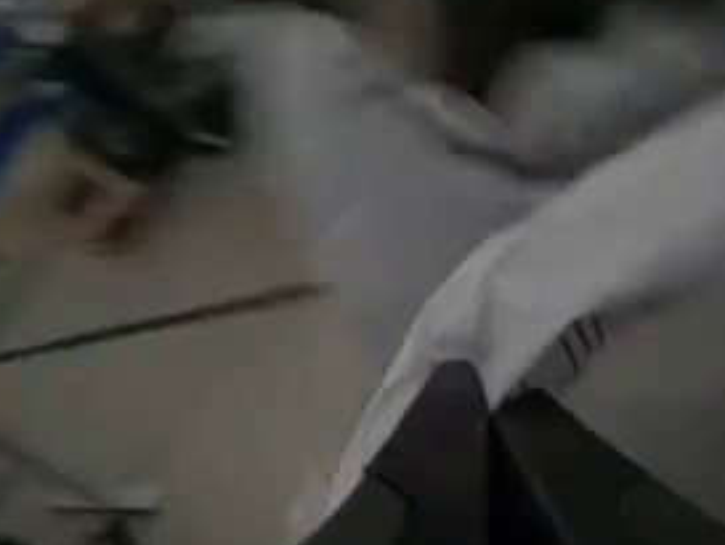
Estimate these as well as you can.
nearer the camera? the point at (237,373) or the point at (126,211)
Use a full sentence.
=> Out of the point at (237,373) and the point at (126,211), closest to the camera is the point at (237,373).
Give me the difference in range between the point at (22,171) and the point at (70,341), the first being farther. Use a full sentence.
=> From the camera, the point at (22,171) is more distant than the point at (70,341) by 0.80 m.
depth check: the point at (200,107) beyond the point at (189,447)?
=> yes
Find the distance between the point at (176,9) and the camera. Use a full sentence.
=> The image puts the point at (176,9) at a depth of 3.69 m.
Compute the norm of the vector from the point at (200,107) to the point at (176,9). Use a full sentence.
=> The distance of the point at (200,107) from the point at (176,9) is about 0.54 m.
